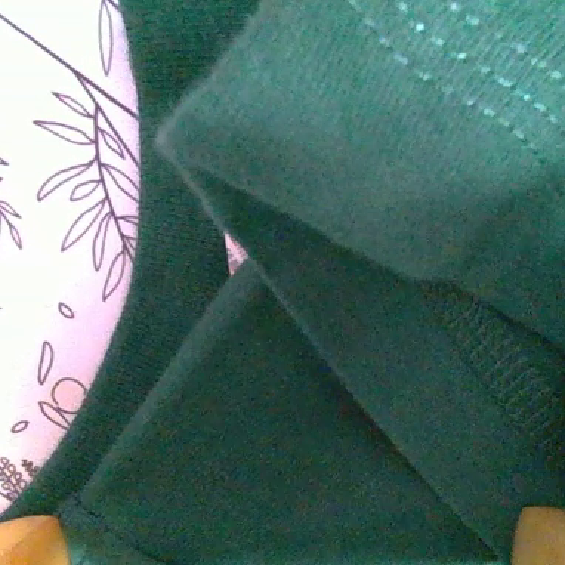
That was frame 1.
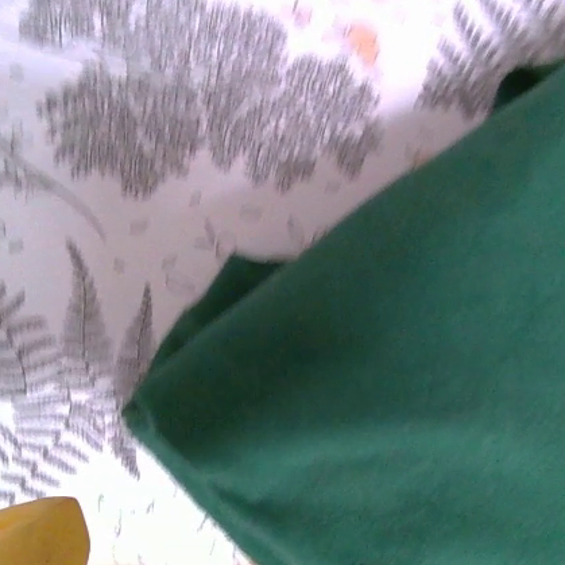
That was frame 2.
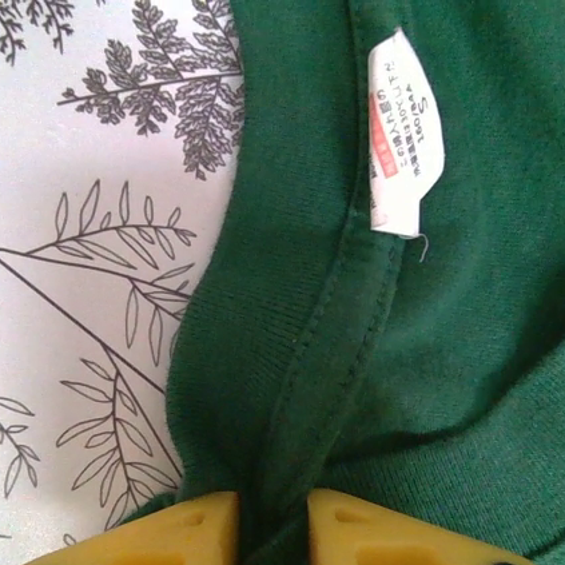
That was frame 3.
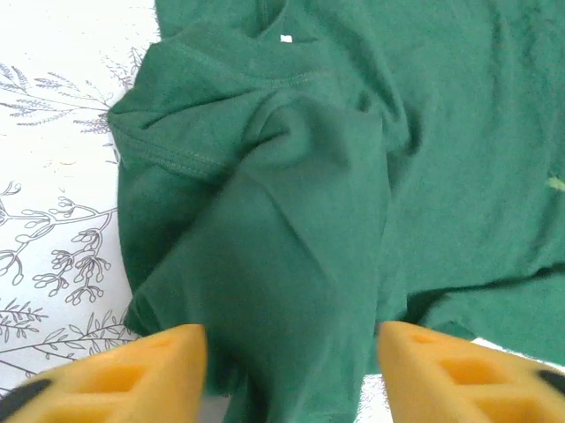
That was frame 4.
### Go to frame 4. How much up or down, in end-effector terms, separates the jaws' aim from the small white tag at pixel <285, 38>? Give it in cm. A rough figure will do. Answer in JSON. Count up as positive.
{"up_cm": 8}

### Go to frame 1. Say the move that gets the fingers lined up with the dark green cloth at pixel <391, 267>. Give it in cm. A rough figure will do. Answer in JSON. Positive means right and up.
{"right_cm": 1, "up_cm": 4}

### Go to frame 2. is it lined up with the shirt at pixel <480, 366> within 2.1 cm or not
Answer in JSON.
{"value": false}

